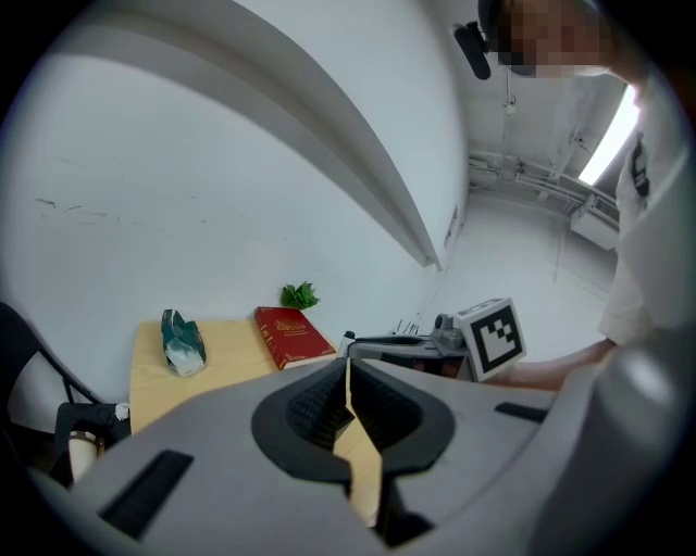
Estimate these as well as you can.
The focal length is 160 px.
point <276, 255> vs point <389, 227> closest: Point <276, 255>
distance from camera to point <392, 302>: 161.3 cm
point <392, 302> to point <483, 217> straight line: 231.7 cm
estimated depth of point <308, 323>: 59.7 cm
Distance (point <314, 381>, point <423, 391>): 5.4 cm
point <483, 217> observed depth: 223.0 cm
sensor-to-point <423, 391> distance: 6.3 cm
